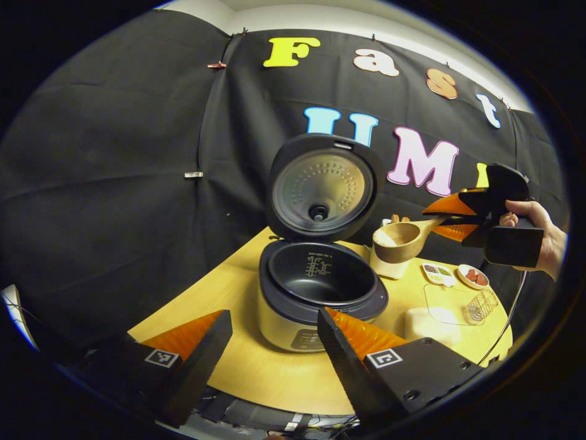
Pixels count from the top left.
The open rice cooker located at (321, 287) and pixel (297, 82): distance? In inches, please. No need to be exact. Format: JSON Answer: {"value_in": 39}
From the camera's viewpoint, is the open rice cooker located at (321, 287) closer in than pixel (238, 274)? Format: JSON Answer: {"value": true}
Figure out whether pixel (126, 280) or pixel (196, 117) is nearer the camera. Format: JSON Answer: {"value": "pixel (126, 280)"}
Pixel (297, 82): how much farther than pixel (188, 319)? In inches, please. No need to be exact. Format: JSON Answer: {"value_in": 17}
What's the depth of pixel (237, 80) in this frame? In inches, please. No need to be exact. Format: JSON Answer: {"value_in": 29}
How far from pixel (196, 117) is pixel (188, 319)? In inches, please. No need to be exact. Format: JSON Answer: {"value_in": 37}
What's the camera depth reading for pixel (281, 96)? In inches, please. No need to be exact. Format: JSON Answer: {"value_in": 30}
